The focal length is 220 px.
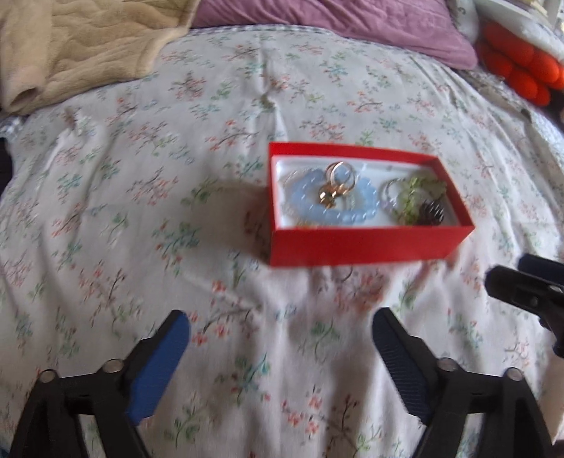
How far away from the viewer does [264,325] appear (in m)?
0.18

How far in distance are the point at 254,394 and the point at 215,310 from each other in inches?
2.73

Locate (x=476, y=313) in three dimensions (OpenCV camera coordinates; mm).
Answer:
(193, 77, 197)

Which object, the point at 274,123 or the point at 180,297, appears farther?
the point at 274,123

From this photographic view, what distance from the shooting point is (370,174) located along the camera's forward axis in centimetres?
23.0

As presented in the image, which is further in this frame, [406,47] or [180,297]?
[406,47]

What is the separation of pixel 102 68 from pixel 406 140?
0.52 metres

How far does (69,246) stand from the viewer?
20.7 centimetres

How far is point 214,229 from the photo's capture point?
21.8 centimetres

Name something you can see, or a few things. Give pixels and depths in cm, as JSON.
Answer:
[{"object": "white floral-print bedspread", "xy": [141, 210], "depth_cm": 22.5}, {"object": "shallow rectangular red cardboard box", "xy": [366, 242], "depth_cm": 18.4}]

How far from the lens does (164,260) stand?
0.20m

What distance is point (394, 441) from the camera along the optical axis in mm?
137

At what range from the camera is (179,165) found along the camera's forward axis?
0.842 ft

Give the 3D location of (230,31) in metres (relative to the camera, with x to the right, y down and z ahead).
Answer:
(-0.106, -0.412, 0.390)

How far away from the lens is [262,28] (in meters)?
0.41

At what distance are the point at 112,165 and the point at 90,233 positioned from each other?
9.6 cm

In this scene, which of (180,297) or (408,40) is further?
(408,40)

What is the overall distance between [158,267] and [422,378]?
20.2 cm
